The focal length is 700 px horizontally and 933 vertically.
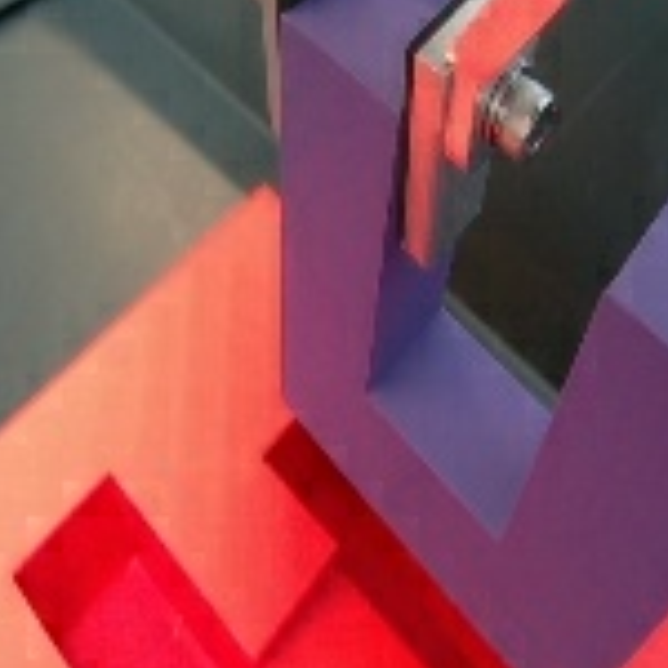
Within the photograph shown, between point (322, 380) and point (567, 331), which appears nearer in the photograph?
point (322, 380)

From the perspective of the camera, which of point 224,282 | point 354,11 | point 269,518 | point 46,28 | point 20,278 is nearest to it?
point 354,11

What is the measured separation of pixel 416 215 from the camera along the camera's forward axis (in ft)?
0.446

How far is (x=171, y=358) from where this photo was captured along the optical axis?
0.229m

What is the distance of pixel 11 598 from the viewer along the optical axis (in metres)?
0.190

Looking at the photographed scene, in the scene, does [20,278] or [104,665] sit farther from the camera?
[20,278]

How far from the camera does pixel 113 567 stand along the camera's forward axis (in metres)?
0.234

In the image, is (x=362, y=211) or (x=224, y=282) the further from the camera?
(x=224, y=282)

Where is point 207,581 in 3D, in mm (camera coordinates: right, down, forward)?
(-35, 52, 196)

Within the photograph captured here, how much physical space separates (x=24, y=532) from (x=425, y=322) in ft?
0.400

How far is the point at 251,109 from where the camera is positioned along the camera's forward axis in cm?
36.3

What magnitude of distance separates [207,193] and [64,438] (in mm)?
146

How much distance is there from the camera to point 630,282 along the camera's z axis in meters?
0.106

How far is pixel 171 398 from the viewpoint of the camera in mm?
222

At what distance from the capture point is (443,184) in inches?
5.07

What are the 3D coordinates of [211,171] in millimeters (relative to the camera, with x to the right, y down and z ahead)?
(-61, -61, 343)

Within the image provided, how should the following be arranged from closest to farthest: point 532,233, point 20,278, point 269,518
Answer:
point 269,518 → point 532,233 → point 20,278

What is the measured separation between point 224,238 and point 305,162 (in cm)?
11.1

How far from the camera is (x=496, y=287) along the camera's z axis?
0.983ft

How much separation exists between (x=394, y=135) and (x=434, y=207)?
0.014m

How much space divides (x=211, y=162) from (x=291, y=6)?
0.219m

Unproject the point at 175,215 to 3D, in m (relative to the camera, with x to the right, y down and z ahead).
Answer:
(-0.075, -0.042, 0.328)
